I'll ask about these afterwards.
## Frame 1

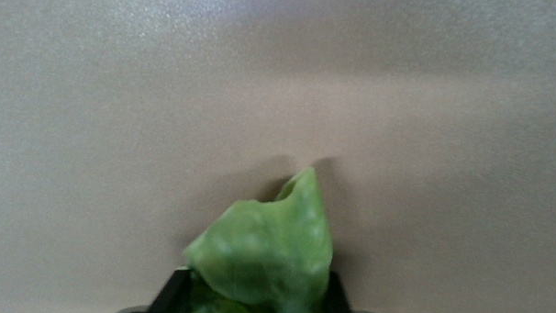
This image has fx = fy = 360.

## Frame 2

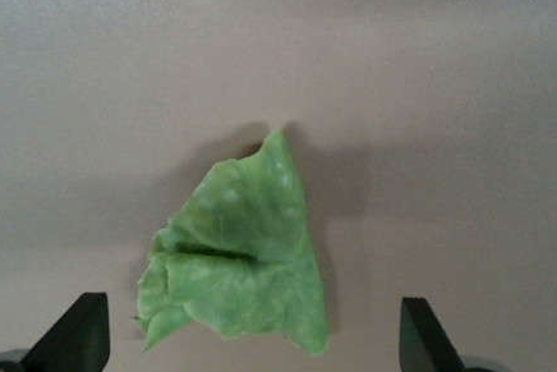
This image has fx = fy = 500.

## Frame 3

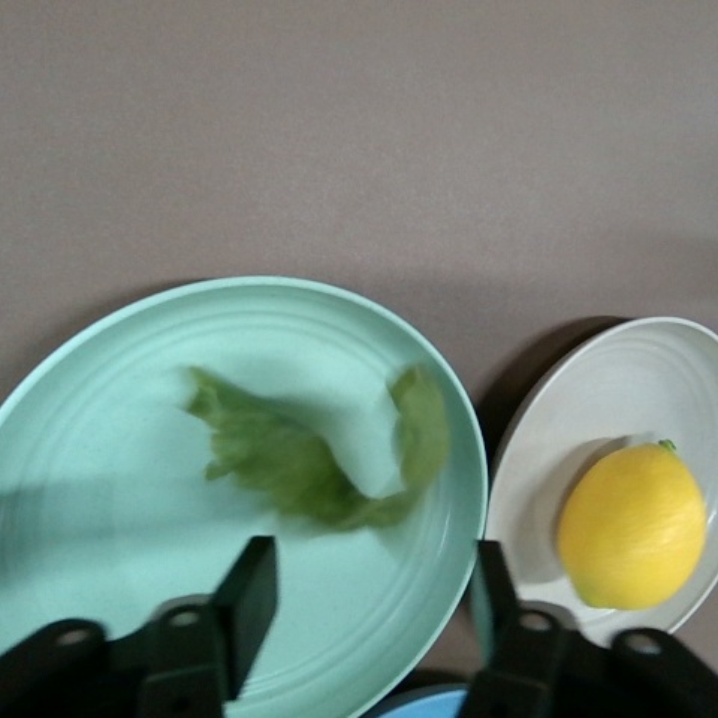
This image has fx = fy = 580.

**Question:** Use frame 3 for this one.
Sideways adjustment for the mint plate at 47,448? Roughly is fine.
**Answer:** 0.11 metres left.

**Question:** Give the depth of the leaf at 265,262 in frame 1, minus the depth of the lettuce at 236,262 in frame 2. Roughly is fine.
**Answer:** -0.10 metres.

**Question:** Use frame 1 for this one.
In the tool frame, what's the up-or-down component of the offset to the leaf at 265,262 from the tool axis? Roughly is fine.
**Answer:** 0.03 metres up.

